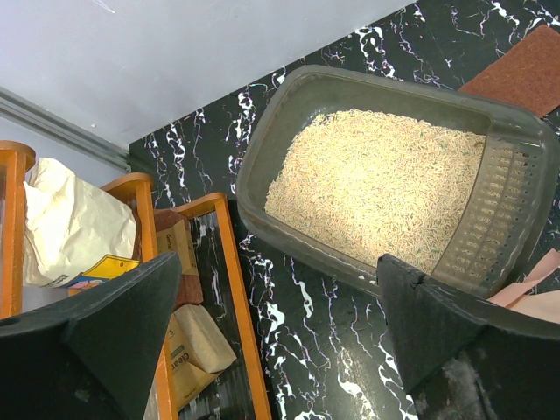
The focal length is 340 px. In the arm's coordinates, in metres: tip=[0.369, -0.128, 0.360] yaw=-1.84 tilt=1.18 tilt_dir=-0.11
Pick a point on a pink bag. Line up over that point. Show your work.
Pink bag: pixel (516, 299)
Going straight down, the gripper lands at: (363, 292)
Gap right in the image: about 0.147 m
Gap up in the image: about -0.010 m
Image right, in the arm's axes = (cos(yaw), sin(yaw)) = (cos(-1.84), sin(-1.84)) = (-0.266, -0.964)
Image up, in the arm's axes = (-sin(yaw), cos(yaw)) = (0.964, -0.266)
Move = gap right * image right + gap up * image up = 0.147 * (-0.266, -0.964) + (-0.010) * (0.964, -0.266) = (-0.049, -0.139) m
New position = tip + move = (0.369, -0.128) + (-0.049, -0.139) = (0.320, -0.267) m
Distance to move = sqrt((-0.049)^2 + (-0.139)^2) = 0.147 m
Lined up to begin with (within 0.02 m)? 0.147 >= 0.02, so no
